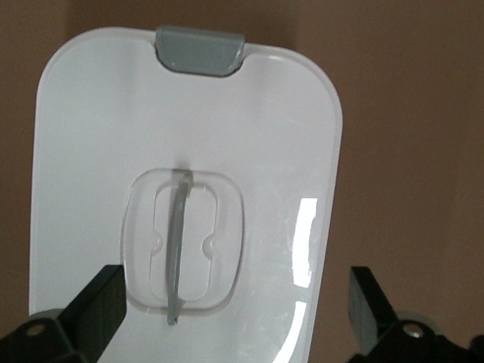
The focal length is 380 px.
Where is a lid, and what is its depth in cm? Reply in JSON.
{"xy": [91, 149], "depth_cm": 28.5}
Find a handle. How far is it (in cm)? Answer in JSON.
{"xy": [178, 237], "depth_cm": 30.1}
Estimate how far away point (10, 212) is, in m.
0.43
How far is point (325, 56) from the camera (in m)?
0.45
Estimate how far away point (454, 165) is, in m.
0.48
